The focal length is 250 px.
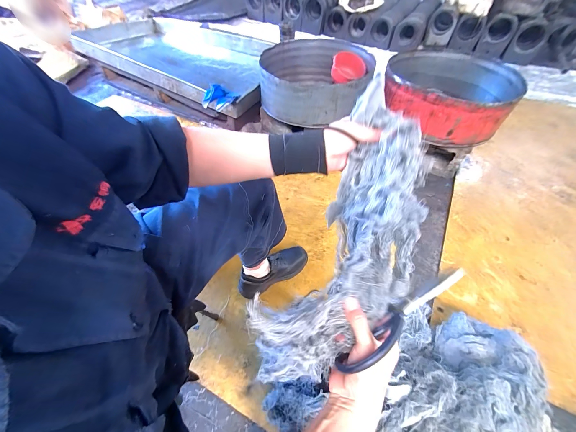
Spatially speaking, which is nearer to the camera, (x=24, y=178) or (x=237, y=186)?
(x=24, y=178)

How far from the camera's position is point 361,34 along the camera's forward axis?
7.190ft

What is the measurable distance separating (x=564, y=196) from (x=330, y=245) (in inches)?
43.39

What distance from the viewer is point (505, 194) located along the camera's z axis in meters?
1.110

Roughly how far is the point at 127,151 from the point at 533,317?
3.886ft

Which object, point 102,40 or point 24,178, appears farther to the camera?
point 102,40

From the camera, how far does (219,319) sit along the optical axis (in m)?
0.794

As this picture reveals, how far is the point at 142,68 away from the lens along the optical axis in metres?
1.494

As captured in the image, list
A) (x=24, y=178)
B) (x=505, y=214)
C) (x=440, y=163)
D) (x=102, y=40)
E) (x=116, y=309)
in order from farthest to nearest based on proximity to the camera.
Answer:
(x=102, y=40) > (x=440, y=163) > (x=505, y=214) > (x=116, y=309) > (x=24, y=178)

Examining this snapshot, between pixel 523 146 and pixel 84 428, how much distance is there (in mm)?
1858

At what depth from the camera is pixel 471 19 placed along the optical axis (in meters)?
1.896

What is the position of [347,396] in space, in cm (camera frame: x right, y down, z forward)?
(6.5, 19.7, 26.9)

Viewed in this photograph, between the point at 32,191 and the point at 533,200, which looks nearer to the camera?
the point at 32,191

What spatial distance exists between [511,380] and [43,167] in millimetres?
911

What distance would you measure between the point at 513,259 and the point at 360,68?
42.84 inches

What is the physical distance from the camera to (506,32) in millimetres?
1912

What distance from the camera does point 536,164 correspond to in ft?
4.026

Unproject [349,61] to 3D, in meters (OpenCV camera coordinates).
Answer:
(0.312, -0.787, 1.254)

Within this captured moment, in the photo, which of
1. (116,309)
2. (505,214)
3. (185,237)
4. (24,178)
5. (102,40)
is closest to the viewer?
(24,178)

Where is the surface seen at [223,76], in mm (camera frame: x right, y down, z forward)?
(-424, -916, 1618)

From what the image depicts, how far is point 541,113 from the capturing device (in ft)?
4.908

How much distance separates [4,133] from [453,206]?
1279 mm

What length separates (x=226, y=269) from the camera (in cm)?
90.2
